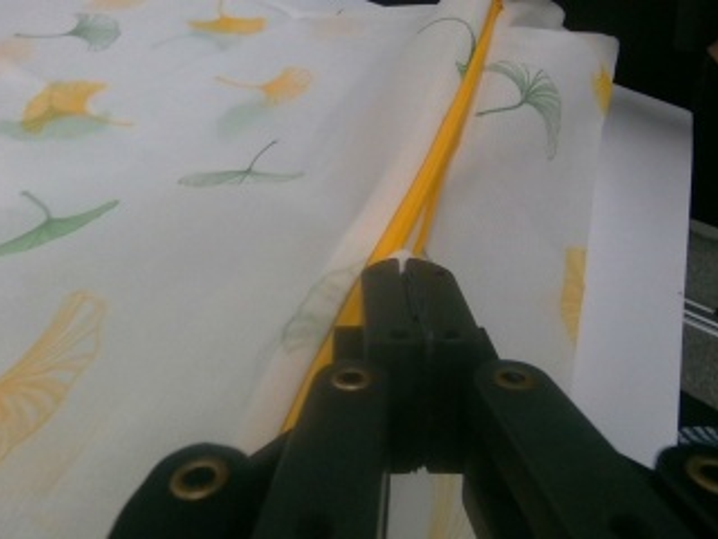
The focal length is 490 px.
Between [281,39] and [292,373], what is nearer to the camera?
[292,373]

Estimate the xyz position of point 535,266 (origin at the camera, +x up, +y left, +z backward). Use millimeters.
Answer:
(2, -83, -231)

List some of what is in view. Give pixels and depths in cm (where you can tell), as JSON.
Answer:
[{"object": "cloth", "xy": [160, 225], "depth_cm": 22.0}, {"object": "yellow-orange hem", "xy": [440, 158]}]

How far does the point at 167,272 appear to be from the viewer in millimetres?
204

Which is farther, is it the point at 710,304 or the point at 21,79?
the point at 710,304

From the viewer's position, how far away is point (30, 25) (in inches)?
12.29

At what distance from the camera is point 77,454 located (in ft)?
0.503

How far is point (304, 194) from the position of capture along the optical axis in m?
0.247

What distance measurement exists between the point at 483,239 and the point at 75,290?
0.177m

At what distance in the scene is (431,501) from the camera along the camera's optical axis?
0.157 meters

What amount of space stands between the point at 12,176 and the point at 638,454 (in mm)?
295

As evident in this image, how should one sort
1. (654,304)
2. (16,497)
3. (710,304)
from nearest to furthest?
1. (16,497)
2. (654,304)
3. (710,304)

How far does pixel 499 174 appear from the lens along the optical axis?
256mm

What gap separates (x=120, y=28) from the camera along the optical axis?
0.326 meters

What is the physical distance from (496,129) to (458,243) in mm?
79

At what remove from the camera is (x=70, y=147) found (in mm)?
244

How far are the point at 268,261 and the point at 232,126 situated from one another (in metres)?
0.101

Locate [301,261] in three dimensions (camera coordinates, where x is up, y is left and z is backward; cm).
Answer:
(0.3, 2.5, -21.7)
